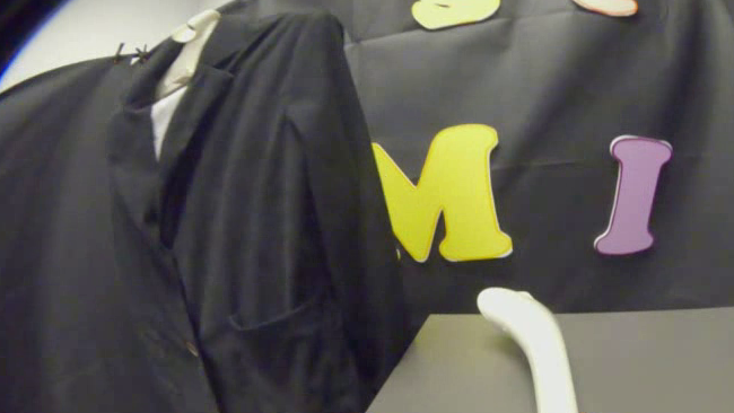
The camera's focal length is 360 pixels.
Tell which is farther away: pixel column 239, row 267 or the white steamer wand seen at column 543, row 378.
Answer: pixel column 239, row 267
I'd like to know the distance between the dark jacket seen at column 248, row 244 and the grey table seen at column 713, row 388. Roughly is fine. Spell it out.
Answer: four hundred ninety-nine millimetres
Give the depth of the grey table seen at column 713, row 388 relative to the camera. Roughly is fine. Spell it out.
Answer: one hundred seventy-nine millimetres
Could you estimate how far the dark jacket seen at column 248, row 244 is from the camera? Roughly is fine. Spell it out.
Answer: three hundred sixty-three millimetres
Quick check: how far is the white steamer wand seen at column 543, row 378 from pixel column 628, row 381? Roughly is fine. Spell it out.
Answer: one hundred five millimetres
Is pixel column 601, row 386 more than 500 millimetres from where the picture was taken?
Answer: no
